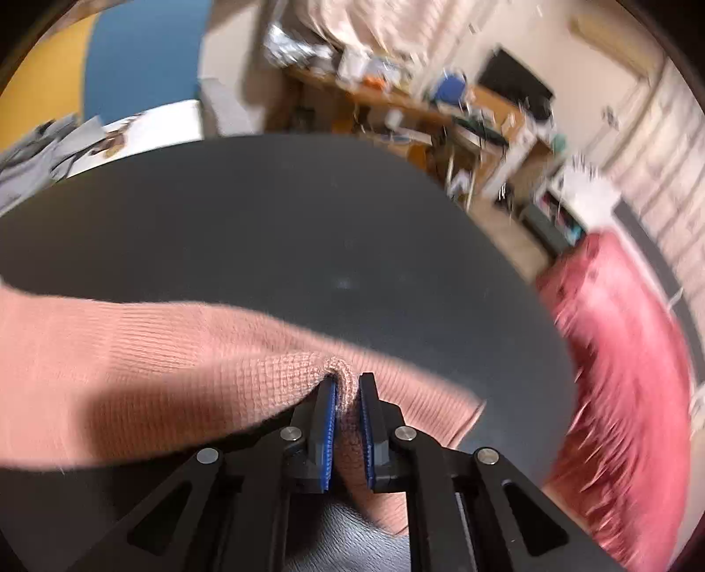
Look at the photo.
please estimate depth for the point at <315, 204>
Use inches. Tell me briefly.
Roughly 9.5 inches from the viewpoint.

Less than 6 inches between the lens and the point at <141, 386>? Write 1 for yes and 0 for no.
1

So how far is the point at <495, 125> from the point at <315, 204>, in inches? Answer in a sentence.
My estimate is 57.0 inches.

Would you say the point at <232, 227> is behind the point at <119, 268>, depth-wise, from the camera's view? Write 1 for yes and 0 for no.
1

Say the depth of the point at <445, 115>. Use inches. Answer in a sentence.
It's about 32.4 inches away.

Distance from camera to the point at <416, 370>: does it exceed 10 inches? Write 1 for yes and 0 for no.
0

